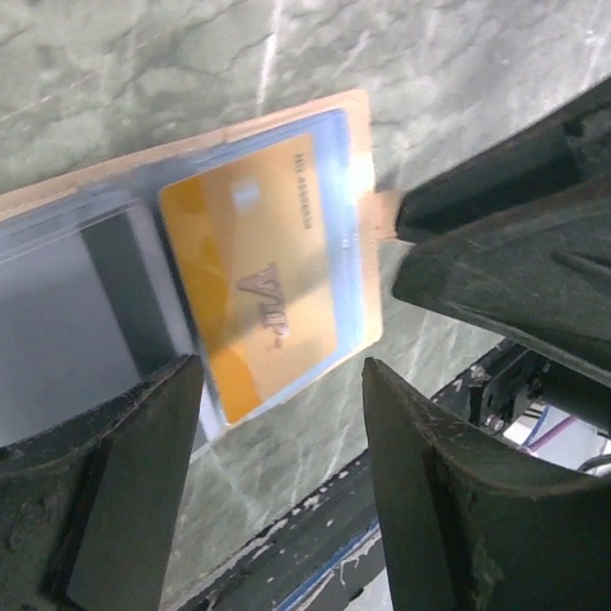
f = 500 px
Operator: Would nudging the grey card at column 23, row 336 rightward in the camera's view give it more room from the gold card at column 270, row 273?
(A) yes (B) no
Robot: (B)
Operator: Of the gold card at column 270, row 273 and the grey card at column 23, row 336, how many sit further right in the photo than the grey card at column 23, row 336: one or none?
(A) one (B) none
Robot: (A)
